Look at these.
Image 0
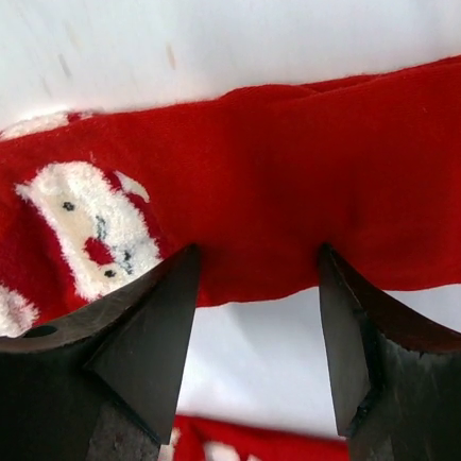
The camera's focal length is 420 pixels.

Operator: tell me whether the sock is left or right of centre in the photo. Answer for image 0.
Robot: right
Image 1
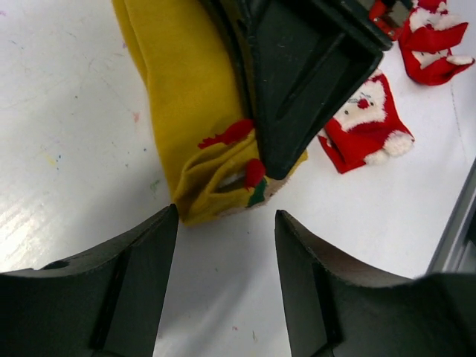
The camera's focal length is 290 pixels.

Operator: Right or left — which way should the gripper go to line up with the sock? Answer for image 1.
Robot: right
